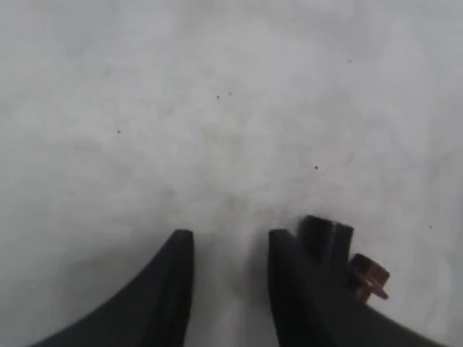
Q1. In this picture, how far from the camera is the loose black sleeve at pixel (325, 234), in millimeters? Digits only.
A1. 126

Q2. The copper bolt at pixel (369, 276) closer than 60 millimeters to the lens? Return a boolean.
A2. false

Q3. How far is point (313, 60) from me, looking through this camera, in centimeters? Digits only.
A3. 14.7

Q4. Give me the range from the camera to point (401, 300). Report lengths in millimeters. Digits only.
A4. 155

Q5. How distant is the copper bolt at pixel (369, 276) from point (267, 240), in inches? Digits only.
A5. 1.5

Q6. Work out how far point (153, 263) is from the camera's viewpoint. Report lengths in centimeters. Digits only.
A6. 9.2

